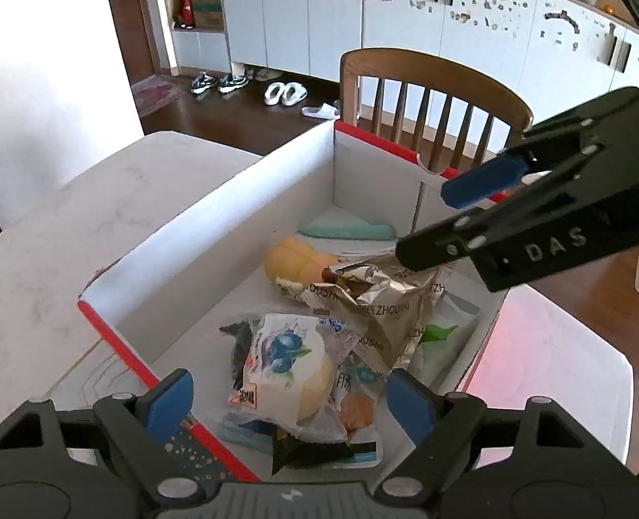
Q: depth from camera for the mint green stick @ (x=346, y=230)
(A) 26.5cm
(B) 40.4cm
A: (B)
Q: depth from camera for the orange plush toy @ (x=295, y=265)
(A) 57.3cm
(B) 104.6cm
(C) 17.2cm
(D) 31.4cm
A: (D)
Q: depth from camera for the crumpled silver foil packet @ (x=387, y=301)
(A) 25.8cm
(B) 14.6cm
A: (A)
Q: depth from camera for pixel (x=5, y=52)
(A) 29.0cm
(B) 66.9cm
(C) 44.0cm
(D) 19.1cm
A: (B)
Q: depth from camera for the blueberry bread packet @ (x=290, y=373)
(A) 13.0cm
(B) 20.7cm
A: (B)
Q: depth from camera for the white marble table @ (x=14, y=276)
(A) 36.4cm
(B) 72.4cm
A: (A)
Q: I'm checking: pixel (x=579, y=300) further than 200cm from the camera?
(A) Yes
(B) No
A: (B)
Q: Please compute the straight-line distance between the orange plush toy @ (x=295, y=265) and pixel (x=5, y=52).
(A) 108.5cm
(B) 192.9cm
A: (A)
